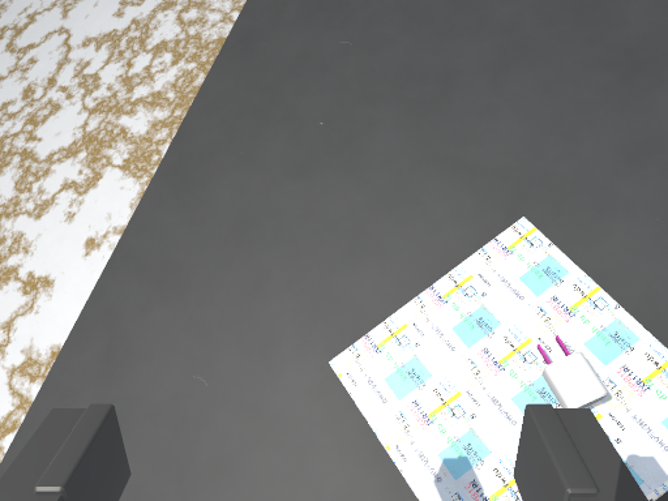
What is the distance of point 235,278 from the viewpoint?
1.504 feet

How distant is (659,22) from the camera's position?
44.7 centimetres

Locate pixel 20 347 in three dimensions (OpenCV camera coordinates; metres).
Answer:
(-0.920, 0.285, 1.493)

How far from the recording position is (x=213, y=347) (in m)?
0.436

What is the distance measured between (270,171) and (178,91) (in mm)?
1437

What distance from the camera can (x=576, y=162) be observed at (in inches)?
16.31

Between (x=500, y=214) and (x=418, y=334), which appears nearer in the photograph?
(x=418, y=334)

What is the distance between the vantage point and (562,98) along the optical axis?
0.442m

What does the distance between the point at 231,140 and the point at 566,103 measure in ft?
1.053

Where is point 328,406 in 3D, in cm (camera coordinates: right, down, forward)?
(-0.4, 11.9, 38.8)

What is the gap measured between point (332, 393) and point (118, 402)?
19.2 centimetres

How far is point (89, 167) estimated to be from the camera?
5.685 ft

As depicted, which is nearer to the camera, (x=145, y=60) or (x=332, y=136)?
(x=332, y=136)

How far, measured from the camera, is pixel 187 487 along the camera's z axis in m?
0.392

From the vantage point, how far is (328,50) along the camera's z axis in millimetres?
546

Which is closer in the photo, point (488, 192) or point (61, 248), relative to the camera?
point (488, 192)

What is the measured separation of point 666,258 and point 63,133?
77.44 inches

